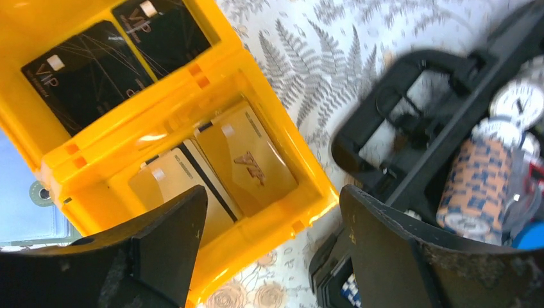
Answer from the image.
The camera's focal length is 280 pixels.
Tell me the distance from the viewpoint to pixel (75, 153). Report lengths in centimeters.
~16.6 centimeters.
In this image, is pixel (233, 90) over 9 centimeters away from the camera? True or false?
True.
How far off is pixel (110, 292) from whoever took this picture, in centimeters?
~6.5 centimeters.
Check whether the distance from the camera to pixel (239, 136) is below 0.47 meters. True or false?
True.
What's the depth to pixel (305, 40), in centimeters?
~25.6 centimeters.
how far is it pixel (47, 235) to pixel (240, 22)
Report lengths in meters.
~0.253 meters.
